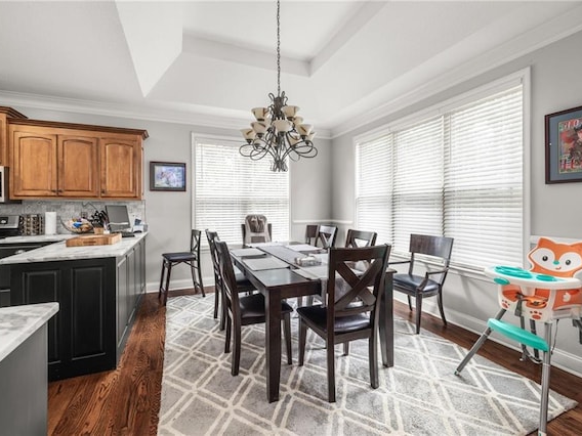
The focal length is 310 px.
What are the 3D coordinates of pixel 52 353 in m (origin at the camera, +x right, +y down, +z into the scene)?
(-1.73, 0.99, 2.25)

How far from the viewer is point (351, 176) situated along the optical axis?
5.09m

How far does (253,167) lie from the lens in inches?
204

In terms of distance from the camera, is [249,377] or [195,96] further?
[195,96]

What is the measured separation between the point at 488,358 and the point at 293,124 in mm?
2591

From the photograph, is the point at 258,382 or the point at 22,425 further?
the point at 258,382

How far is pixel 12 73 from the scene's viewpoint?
337 centimetres

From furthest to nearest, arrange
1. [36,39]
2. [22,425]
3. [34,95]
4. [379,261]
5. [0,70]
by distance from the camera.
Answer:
[34,95] > [0,70] > [36,39] > [379,261] > [22,425]

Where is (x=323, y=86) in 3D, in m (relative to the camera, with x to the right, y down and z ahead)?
(0.44, -1.77, 4.10)

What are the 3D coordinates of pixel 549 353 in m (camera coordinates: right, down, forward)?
(1.44, 0.76, 1.67)

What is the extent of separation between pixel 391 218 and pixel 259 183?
227 cm

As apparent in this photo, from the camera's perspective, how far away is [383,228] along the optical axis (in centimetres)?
441

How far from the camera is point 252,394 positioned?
2.08 metres

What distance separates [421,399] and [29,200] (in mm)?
4879

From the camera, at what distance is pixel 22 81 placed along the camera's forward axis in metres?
3.56

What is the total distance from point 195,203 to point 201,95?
1.59 metres

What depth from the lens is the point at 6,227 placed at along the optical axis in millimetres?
3702

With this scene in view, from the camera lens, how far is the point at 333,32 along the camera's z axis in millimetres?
3280

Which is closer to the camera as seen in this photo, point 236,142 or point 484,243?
point 484,243

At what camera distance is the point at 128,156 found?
163 inches

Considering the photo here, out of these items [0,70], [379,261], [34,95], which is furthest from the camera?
[34,95]

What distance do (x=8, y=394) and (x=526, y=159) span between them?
135 inches

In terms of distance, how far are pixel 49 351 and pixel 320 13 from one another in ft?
12.0
